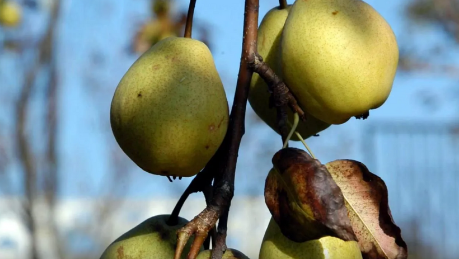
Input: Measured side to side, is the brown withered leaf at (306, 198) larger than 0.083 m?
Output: no
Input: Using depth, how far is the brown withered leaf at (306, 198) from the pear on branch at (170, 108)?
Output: 0.10 m
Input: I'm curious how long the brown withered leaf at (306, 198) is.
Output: 0.06 m
